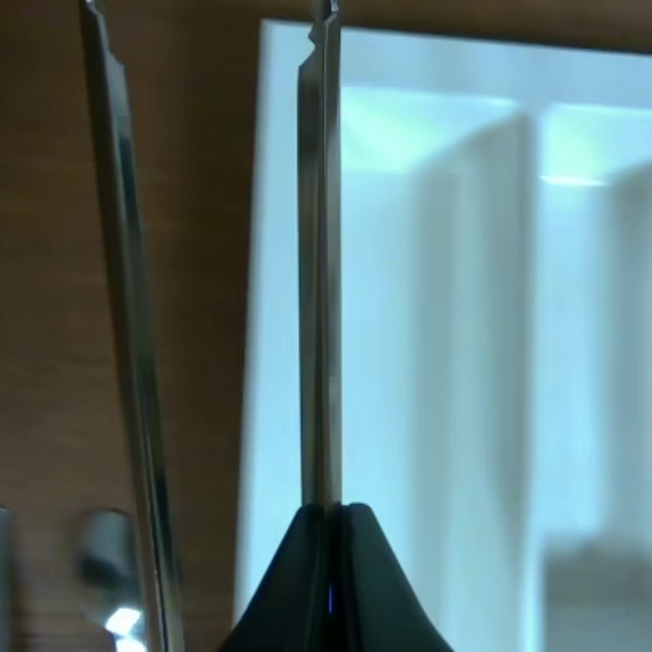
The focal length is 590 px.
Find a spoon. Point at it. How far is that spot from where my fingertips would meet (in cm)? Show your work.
Where the fingertips would meet: pixel (334, 535), depth ≈ 9.5 cm
Spoon: pixel (107, 560), depth ≈ 22.5 cm
Ahead = object depth - fingertip depth = 22.5 - 9.5 = 13.0 cm
Right of the fingertips ≈ -8.9 cm
Down from the fingertips ≈ 5.6 cm
Distance = sqrt(ahead^2 + right^2 + down^2) = sqrt(13.0^2 + (-8.9)^2 + 5.6^2) = 16.7 cm
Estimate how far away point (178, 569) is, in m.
0.227
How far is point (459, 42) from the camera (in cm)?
19.9
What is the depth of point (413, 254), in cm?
24.4
